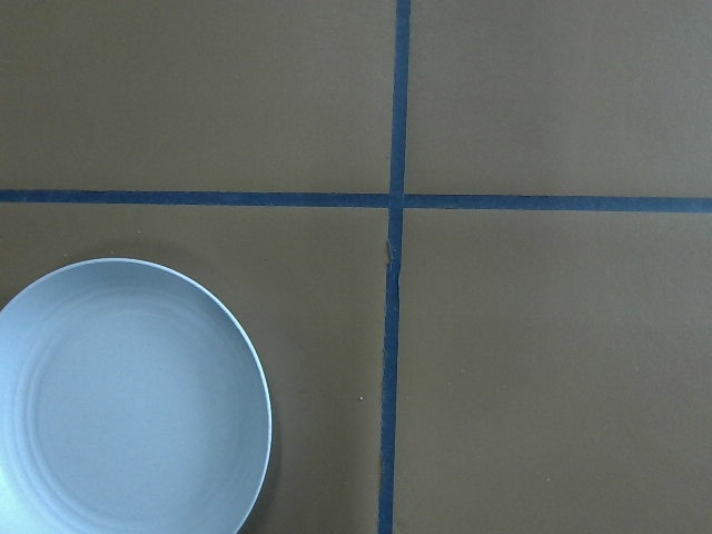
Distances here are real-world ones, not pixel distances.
Going straight from pixel (337,48) to pixel (223,332) covers 22.4 cm.
The distance between the camera and pixel (522,53) comes out to 36.8 cm.
The depth of pixel (337,48) is 38.1 cm.
The segment joining pixel (577,416) and pixel (408,25) has a length of 30.3 cm.
